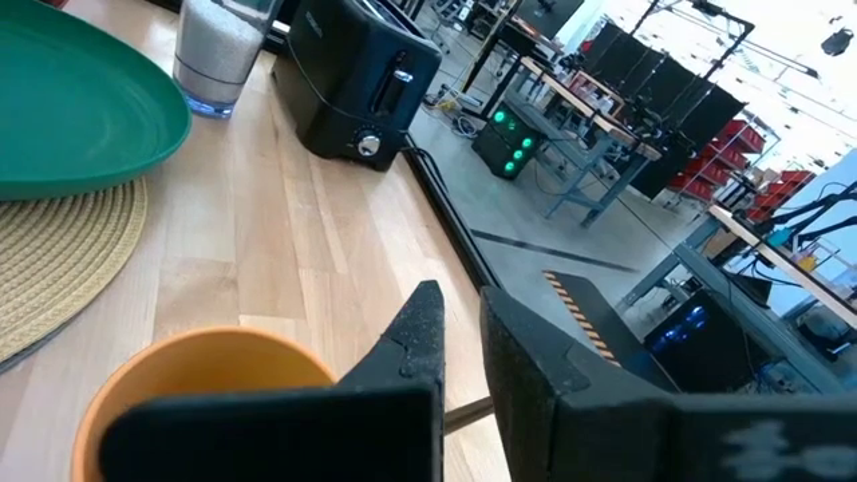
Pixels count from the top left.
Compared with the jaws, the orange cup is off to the left.
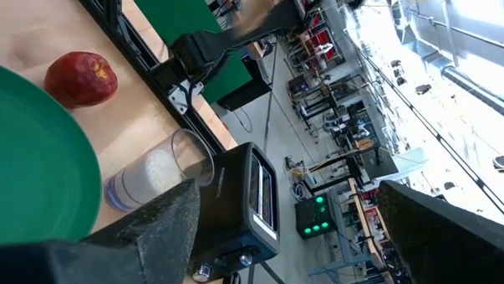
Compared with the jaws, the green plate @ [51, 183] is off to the left.
